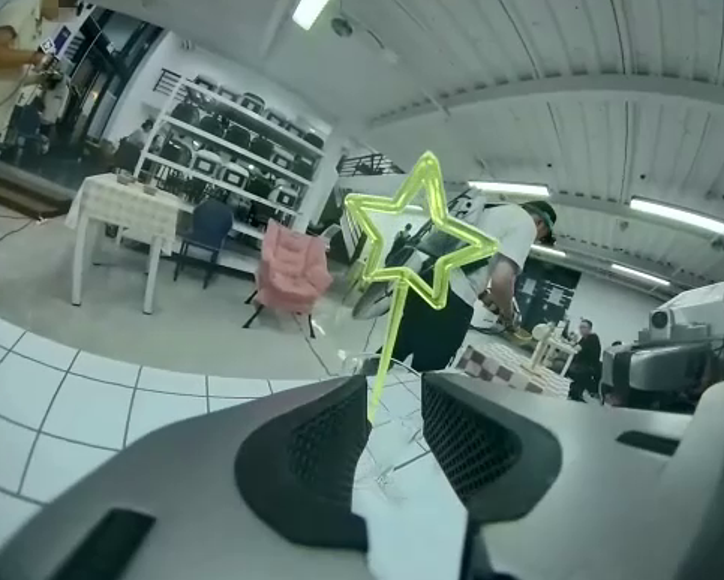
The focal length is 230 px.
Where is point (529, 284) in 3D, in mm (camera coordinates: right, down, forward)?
(3822, -74, 4367)

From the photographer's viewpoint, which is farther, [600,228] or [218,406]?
[600,228]

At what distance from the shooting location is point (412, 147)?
10.984 ft

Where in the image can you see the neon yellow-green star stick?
(415, 245)

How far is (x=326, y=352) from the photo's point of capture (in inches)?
76.48

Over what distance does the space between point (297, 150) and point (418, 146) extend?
1946 mm

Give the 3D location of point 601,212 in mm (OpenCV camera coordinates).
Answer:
(3319, -1032, 2020)

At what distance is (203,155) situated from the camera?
6.398ft

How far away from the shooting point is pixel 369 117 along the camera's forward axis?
294.3cm

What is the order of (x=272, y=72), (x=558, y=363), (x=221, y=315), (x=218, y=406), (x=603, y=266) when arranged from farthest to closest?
(x=603, y=266)
(x=558, y=363)
(x=272, y=72)
(x=221, y=315)
(x=218, y=406)

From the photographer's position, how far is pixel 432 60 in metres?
1.477

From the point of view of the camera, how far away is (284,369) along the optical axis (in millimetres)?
1530

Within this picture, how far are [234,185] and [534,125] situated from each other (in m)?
3.337

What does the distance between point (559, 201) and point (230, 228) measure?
14.480ft

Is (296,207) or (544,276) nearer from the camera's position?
(296,207)

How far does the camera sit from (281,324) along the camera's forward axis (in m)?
2.089

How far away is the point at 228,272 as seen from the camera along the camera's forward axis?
2.709 metres

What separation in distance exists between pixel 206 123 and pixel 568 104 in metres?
3.743
